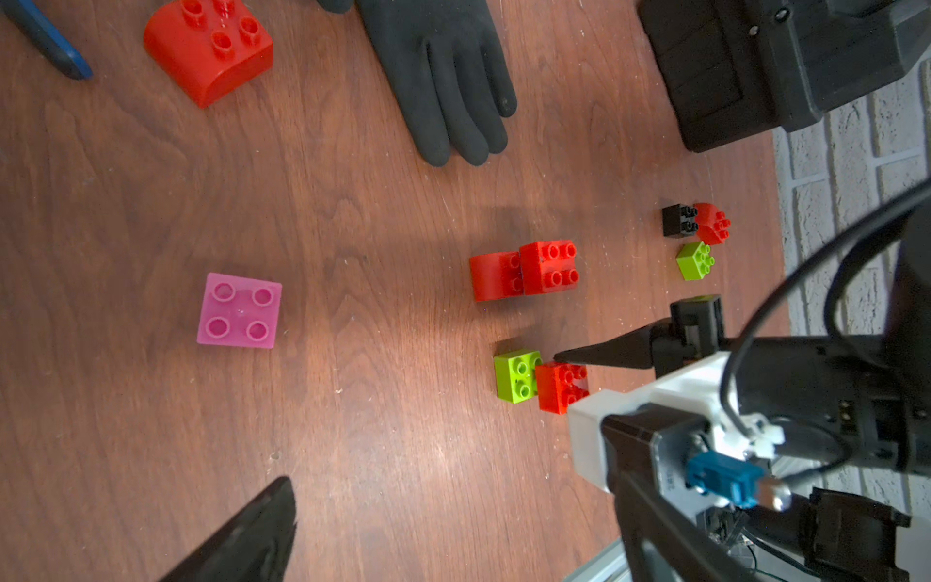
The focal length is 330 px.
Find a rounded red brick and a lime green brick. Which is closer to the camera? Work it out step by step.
Rounded red brick: pixel (209, 47), depth ~ 15.8 cm
Lime green brick: pixel (696, 260), depth ~ 38.8 cm
Depths: 15.8 < 38.8
Answer: rounded red brick
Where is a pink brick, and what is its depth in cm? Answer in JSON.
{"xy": [239, 311], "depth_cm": 16.0}
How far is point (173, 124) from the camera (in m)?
0.17
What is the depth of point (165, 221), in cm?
16.2
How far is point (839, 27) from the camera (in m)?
0.29
